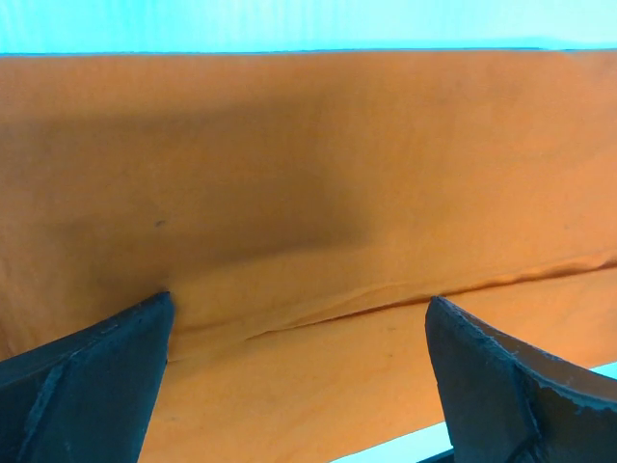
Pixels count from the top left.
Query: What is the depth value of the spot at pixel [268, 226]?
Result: 0.145m
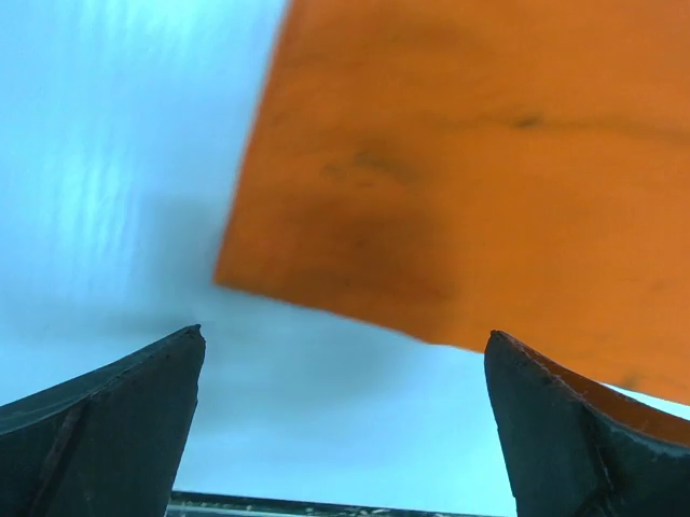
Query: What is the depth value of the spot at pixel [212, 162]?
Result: 0.136m
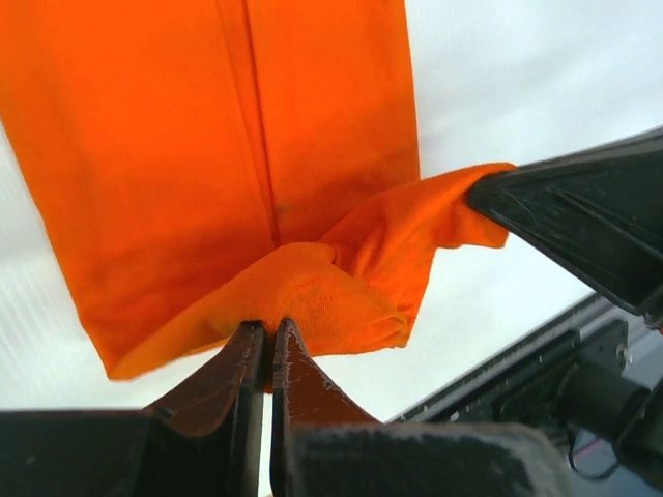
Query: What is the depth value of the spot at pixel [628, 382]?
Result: 0.414m
